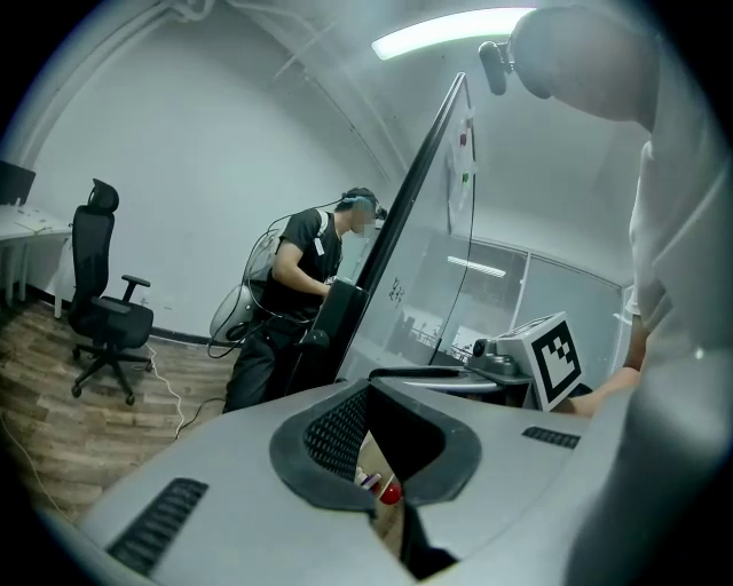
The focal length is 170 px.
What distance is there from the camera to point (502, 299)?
4.980 ft

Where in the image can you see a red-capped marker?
(389, 493)

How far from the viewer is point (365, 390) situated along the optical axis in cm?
9.6

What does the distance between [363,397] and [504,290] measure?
6.677 feet

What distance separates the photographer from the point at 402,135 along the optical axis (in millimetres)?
1991

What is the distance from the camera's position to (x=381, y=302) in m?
0.20

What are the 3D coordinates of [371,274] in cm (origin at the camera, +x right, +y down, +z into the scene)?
(0.6, -1.9, 16.5)

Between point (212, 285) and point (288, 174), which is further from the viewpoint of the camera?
point (288, 174)

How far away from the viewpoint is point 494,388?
108 mm

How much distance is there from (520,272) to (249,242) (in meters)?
2.83

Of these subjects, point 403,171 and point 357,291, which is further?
point 403,171

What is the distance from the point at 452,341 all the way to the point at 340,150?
2832mm

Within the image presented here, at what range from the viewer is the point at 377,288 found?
0.583 ft

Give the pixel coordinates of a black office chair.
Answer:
(105, 309)

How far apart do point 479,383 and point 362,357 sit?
13.3 cm

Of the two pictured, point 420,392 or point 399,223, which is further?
point 399,223

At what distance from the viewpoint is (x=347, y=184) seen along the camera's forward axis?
223.3cm

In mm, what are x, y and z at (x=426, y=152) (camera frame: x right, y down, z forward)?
(76, -177, 174)

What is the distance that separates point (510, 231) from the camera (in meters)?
1.57
